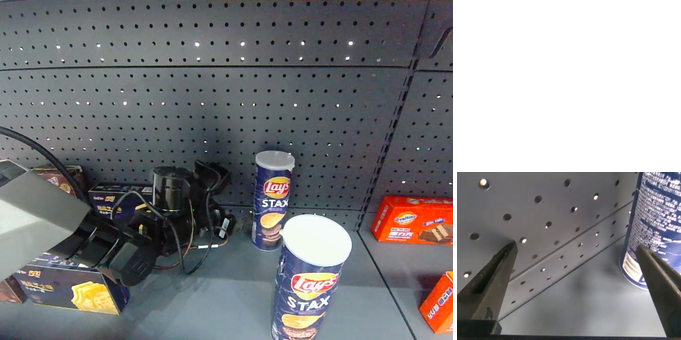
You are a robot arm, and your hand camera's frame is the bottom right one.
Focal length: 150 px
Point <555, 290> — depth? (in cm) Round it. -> The camera is 19 cm from point <555, 290>.
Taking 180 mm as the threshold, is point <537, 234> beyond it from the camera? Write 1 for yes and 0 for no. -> 0
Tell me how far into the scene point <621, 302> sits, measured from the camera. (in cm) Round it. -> Somewhere near 18 cm.
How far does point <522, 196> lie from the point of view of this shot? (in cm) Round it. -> 10 cm or so.
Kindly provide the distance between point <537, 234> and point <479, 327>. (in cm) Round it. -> About 8 cm.
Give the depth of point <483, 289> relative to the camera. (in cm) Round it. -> Roughly 8 cm.
